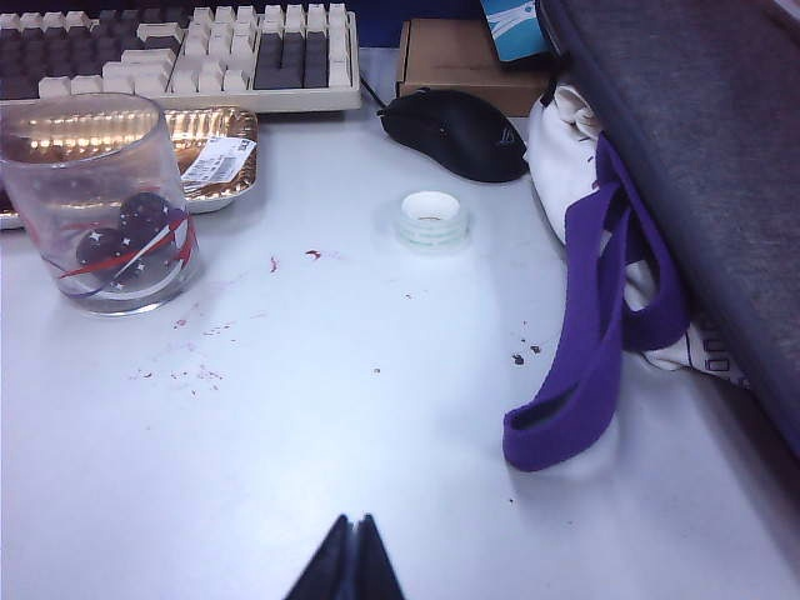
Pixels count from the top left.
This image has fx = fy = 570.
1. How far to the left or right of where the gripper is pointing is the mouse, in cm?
3.7cm to the right
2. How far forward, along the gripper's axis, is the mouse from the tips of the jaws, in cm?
34.9cm
